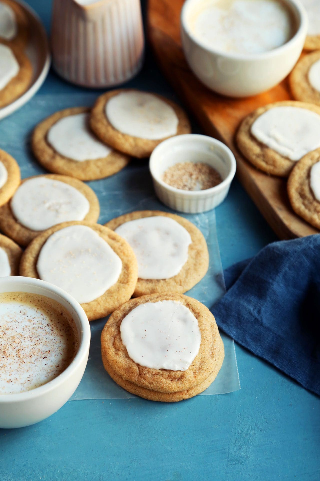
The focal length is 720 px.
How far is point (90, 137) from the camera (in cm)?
62.9
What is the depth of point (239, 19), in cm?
61.9
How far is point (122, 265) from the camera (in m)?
0.533
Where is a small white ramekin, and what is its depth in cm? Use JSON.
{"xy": [192, 155], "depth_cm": 61.4}
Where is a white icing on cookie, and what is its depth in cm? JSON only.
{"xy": [78, 263], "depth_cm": 53.2}
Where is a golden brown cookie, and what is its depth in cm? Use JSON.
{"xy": [163, 376], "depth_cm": 47.8}
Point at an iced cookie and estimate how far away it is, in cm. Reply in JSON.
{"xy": [162, 347], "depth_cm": 48.9}
